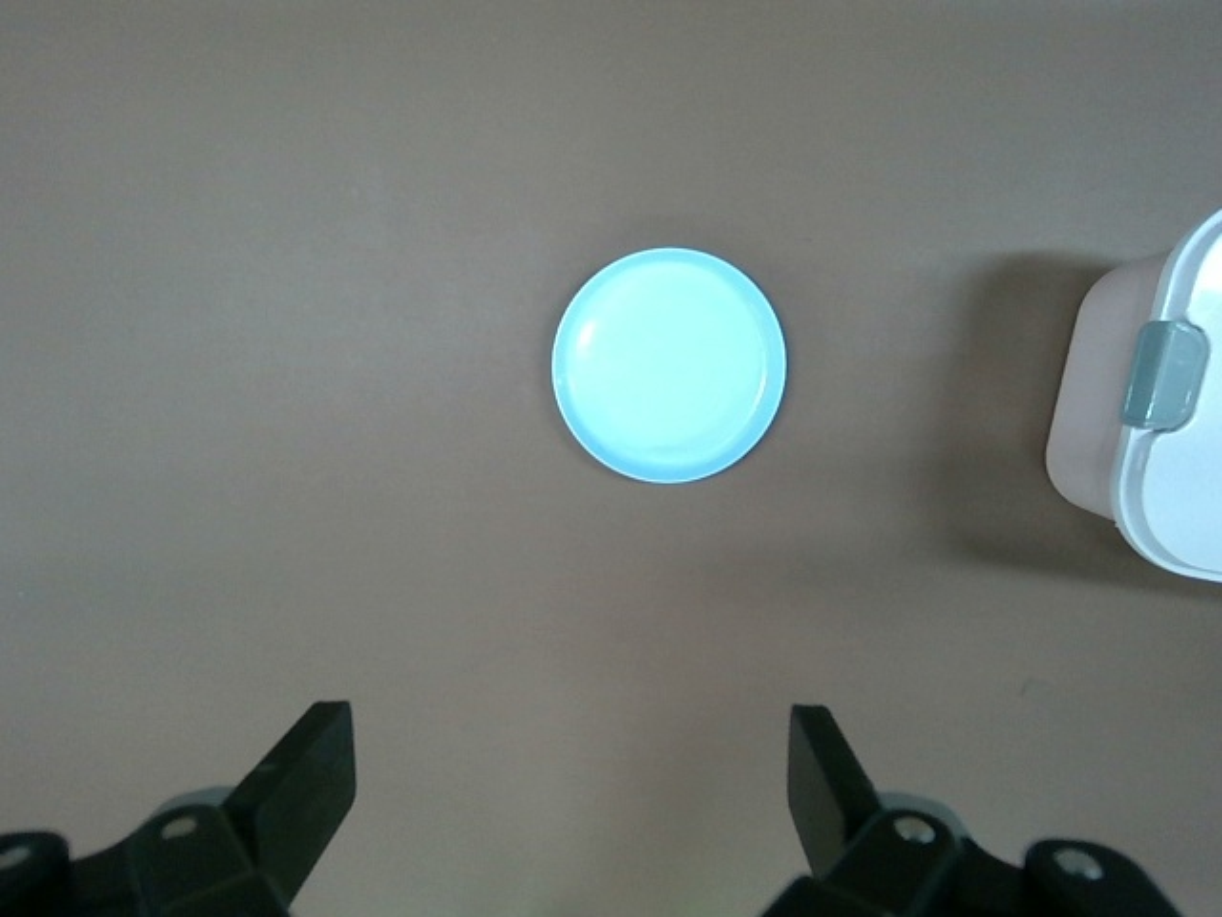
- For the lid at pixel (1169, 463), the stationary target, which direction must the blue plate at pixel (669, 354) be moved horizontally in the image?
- Right.
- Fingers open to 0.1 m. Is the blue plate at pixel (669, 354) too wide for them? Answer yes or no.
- Yes.
